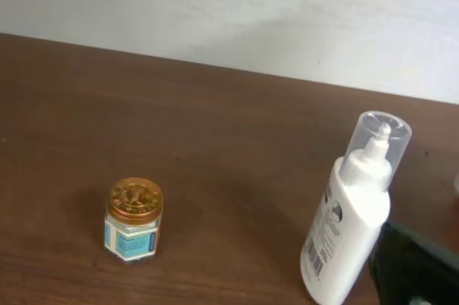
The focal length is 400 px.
Input: Suppose someone mistakenly exchanged the positions of the bottle near (352, 213) and the jar. Would the bottle near (352, 213) end up on the right or left of the jar from this camera's view?
Output: left
Input: To blur out the bottle near (352, 213) for privacy, which half of the image can stay sharp, right or left?
Output: left
Input: To make the centring error on the jar worse, should the camera be rotated right or left?
Output: right
